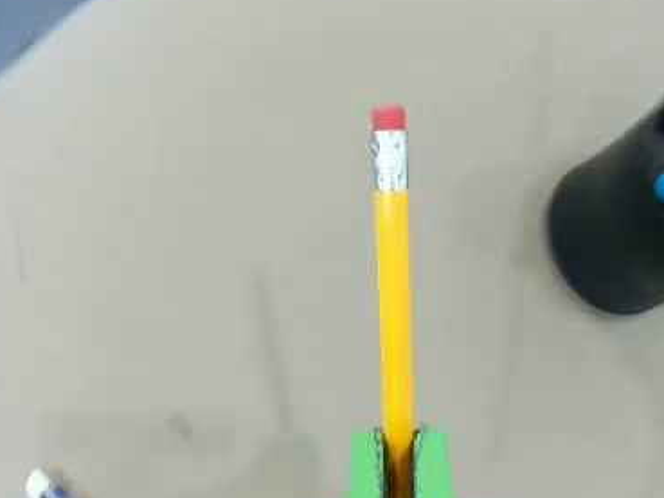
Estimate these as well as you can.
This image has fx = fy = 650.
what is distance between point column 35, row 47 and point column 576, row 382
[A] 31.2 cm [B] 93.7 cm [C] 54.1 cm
A
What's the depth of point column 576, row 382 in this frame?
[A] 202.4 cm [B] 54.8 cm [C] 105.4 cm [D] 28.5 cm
D
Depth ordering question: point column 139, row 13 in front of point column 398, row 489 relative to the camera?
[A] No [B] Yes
A
